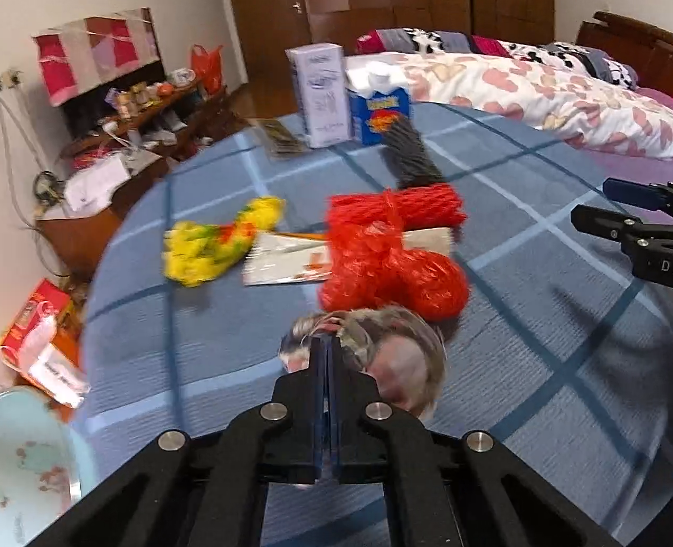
Hey, which is nearer the camera, point (245,165) or point (337,370)?
That's point (337,370).
Work out how far point (405,378) is from point (404,83).
Estimated: 0.355 m.
Depth comparison between point (405,378) and point (386,63): which is farther?
Point (386,63) sits farther back.
Between point (93,115) and point (404,83), what's closest to the camera?
It looks like point (404,83) is nearer.
Say whether point (465,236) is located less than 0.11 m from the camera that shot this. Answer yes or no.
No
Judging from the image, how far is point (93,115) from point (245,165)?
roughly 1.371 m
